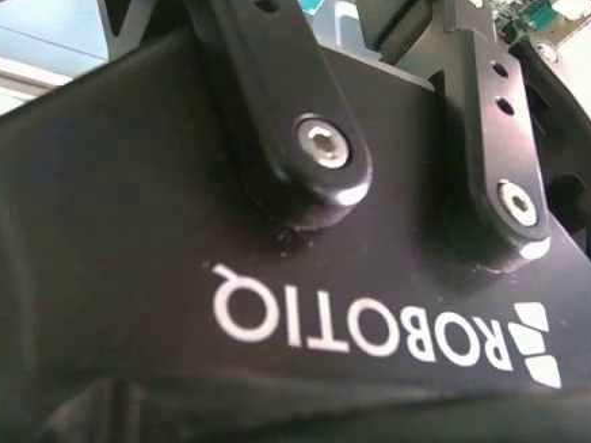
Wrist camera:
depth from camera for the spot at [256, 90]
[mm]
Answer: 82 mm from the camera.
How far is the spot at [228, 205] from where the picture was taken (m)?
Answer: About 0.081 m.
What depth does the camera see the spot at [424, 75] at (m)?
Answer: Approximately 0.136 m.
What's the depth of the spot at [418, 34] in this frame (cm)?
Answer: It's 15.8 cm away.
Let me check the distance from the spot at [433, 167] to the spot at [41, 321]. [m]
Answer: Around 0.073 m.
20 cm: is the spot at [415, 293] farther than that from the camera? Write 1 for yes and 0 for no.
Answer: 0
